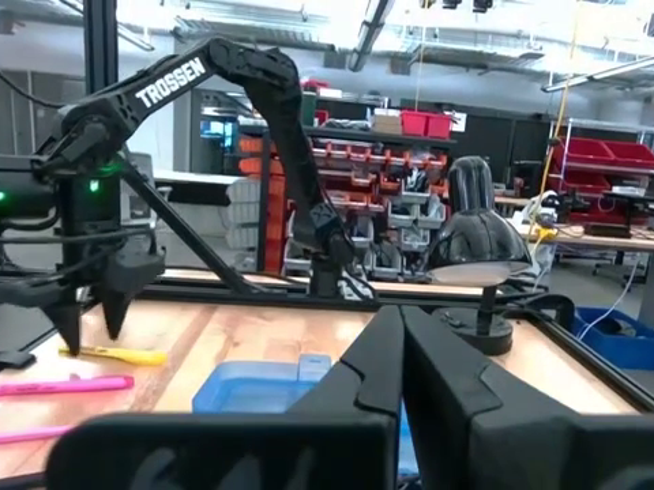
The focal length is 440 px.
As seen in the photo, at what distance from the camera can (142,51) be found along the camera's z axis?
464.7 centimetres

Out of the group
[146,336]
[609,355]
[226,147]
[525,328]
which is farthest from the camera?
[226,147]

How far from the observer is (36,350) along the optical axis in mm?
550

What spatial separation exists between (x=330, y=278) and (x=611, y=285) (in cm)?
366.9

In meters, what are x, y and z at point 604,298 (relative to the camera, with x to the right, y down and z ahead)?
(2.090, 0.406, 3.179)

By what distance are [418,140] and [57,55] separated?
4175 millimetres

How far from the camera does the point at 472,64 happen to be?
465.5 centimetres

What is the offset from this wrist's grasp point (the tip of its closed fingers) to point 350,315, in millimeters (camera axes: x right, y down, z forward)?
(24, 99, 636)

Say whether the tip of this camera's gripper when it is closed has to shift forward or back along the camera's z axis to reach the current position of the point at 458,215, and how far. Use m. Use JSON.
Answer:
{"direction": "forward", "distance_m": 0.430}

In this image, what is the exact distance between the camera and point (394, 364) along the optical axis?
0.07m

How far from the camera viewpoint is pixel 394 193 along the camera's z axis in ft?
7.39

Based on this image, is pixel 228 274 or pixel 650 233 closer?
pixel 228 274

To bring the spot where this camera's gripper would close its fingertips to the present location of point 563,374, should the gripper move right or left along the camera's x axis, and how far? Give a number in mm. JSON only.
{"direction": "right", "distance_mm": 298}

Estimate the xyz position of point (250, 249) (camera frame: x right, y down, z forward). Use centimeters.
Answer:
(-45.7, 2.9, 268.9)

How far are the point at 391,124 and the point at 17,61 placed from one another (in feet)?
14.02

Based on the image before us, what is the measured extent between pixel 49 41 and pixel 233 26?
1.80 meters

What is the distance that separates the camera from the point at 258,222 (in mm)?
2638

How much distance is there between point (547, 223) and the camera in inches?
98.59

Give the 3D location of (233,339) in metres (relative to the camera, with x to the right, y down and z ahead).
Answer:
(-0.128, 0.131, 0.617)

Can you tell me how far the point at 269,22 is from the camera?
4580 millimetres

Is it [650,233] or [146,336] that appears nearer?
[146,336]

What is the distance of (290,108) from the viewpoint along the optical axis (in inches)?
24.79

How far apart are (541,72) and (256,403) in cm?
529.6

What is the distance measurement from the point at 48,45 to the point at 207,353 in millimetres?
5197

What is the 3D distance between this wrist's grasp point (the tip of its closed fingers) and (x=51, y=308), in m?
0.48

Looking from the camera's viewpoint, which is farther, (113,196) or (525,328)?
(525,328)

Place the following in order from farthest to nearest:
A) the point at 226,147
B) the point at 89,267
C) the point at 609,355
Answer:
the point at 226,147
the point at 609,355
the point at 89,267
